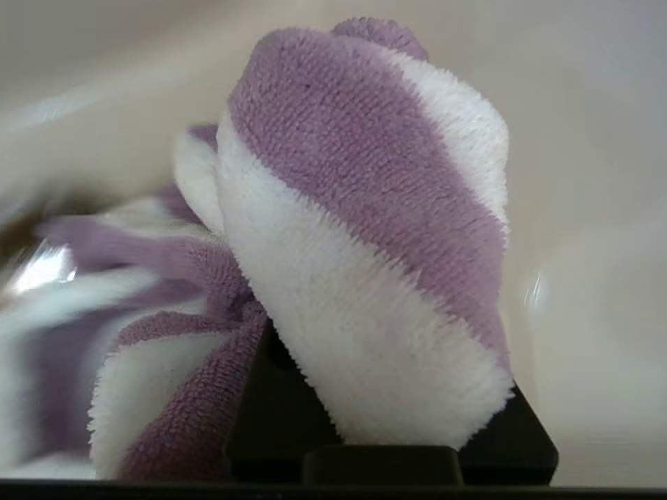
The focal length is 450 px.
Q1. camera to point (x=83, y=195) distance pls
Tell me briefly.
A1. Its depth is about 8.6 inches.

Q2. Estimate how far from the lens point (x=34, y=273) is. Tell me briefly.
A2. Point (x=34, y=273) sits about 8.4 inches away.

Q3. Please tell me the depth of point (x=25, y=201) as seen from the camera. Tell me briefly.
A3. Around 8.5 inches.

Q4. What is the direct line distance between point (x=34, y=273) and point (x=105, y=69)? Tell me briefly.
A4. 4.1 inches

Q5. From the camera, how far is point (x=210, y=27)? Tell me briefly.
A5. Close to 8.5 inches.

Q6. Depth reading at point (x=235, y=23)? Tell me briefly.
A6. 8.5 inches.

